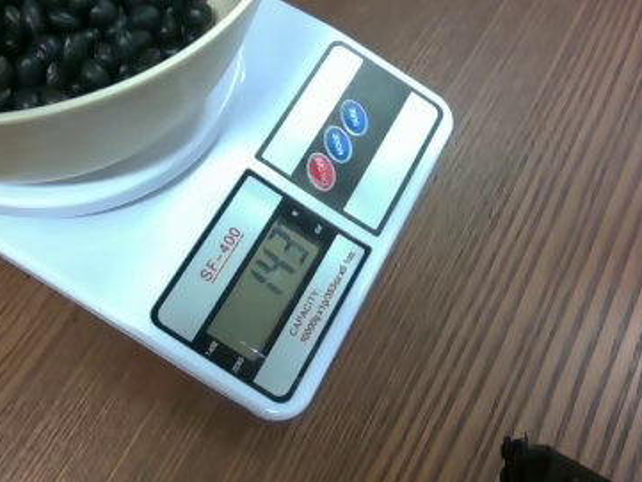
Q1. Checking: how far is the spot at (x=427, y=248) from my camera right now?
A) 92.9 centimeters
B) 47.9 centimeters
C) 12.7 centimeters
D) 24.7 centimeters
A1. D

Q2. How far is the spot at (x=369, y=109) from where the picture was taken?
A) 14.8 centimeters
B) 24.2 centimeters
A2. B

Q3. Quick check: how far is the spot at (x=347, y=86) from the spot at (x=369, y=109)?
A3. 1.3 centimeters

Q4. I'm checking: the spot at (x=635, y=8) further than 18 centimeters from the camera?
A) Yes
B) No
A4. A

